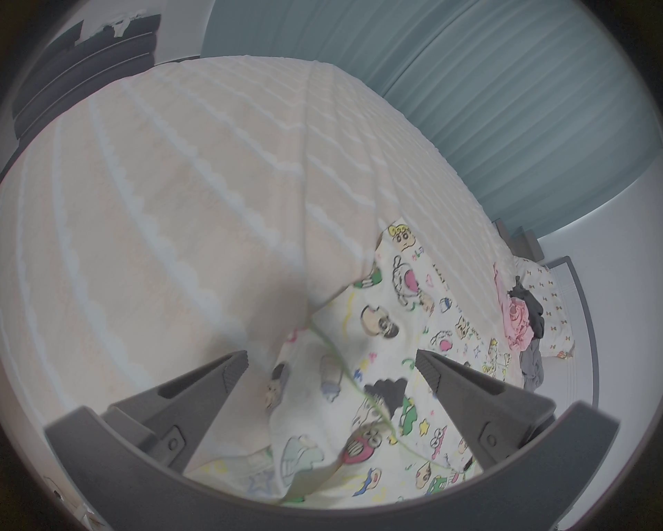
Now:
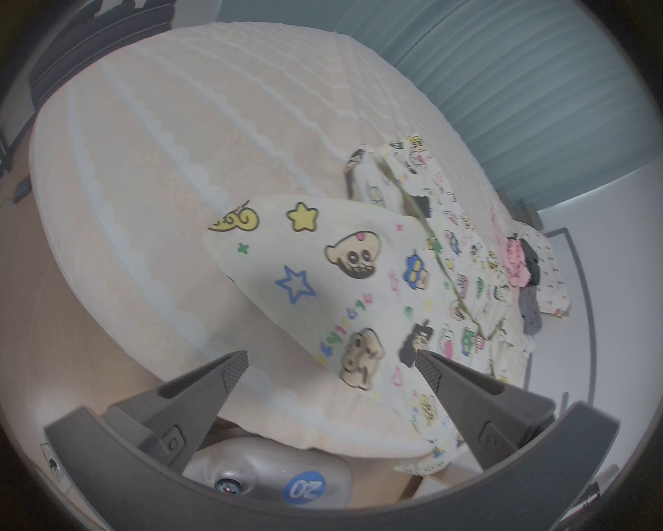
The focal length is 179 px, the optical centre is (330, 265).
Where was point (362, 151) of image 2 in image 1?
[288, 365]
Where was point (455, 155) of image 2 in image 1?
[454, 208]
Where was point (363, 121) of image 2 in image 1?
[318, 234]
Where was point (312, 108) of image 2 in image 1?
[219, 245]
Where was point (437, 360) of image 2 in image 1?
on the gripper
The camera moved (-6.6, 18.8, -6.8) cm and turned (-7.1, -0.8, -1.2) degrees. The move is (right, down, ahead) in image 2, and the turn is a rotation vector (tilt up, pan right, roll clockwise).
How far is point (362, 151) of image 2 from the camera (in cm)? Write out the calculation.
In image 1: (288, 365)
Lens distortion: too large to triangulate
Depth by eye ≈ 18.8 cm
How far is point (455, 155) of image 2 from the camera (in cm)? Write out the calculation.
In image 1: (454, 208)
Lens distortion: too large to triangulate
Depth by eye ≈ 53.6 cm
